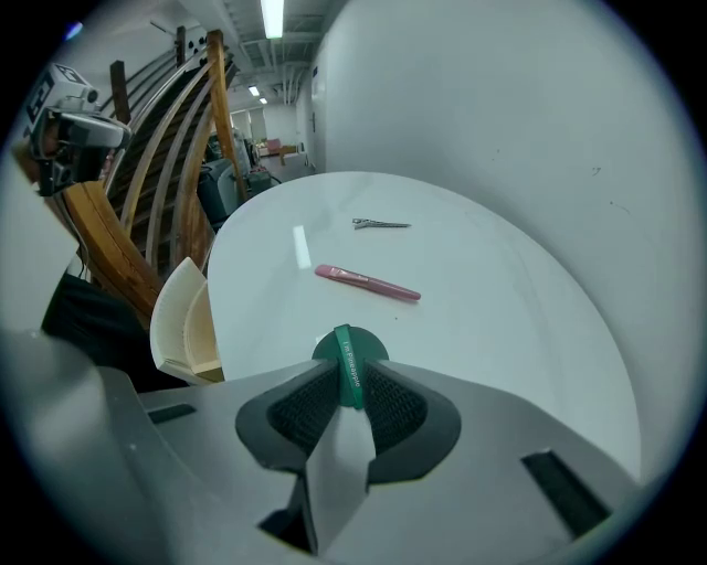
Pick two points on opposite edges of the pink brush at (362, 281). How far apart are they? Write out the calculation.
True size ≈ 11.2 cm
Opposite edges: (315, 267), (419, 299)
Size in pixels = √((419 - 315)² + (299 - 267)²) = 109 px
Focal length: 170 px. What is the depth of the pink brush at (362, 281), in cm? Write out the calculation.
Distance = focal length × true size / size in pixels = 170 × 11.2 / 109 = 17.5 cm
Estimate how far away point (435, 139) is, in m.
0.459
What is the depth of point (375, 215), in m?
0.268
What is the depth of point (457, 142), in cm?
38.7
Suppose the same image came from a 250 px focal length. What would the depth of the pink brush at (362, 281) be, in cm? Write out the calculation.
Distance = focal length × true size / size in pixels = 250 × 11.2 / 109 = 25.7 cm
